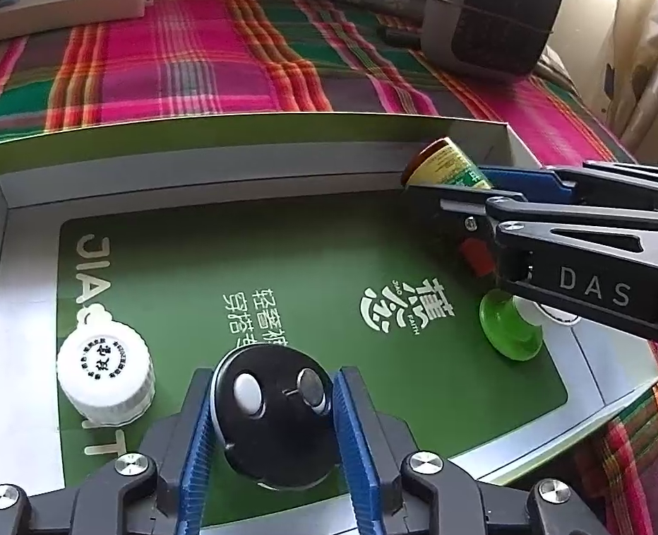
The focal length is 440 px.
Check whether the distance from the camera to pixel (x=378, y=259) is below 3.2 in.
no
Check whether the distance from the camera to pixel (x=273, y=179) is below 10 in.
yes
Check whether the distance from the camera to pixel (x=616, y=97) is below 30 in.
yes
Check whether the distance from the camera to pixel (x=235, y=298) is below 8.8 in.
yes
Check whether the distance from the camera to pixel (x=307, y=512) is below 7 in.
yes
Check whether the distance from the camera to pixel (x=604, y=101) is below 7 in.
no
